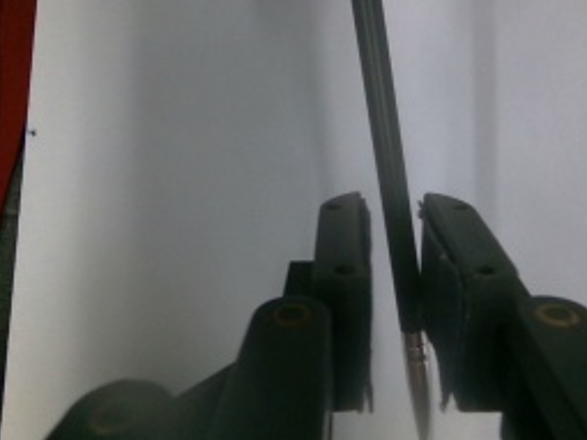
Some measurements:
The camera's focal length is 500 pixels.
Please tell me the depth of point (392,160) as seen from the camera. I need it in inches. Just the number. 3.4
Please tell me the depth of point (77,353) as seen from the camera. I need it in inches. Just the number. 6.5
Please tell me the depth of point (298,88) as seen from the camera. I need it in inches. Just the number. 6.1
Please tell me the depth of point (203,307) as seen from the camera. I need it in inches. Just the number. 6.3
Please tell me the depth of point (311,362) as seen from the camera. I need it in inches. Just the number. 2.4
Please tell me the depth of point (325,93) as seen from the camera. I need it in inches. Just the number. 6.1
